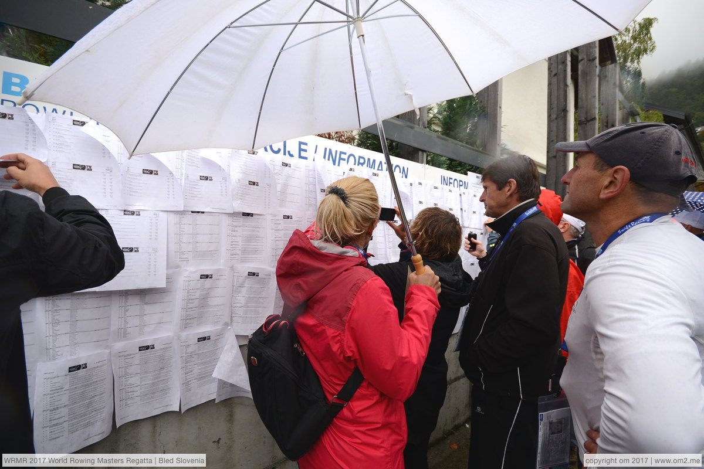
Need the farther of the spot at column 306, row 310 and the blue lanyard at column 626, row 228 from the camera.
The spot at column 306, row 310

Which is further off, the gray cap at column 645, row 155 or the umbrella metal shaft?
The umbrella metal shaft

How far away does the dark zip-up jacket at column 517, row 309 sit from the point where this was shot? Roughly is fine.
About 1.3 metres

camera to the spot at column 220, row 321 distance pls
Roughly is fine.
About 1.4 metres

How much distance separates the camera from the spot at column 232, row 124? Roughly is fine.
About 1.2 metres

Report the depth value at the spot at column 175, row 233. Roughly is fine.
About 1.3 metres

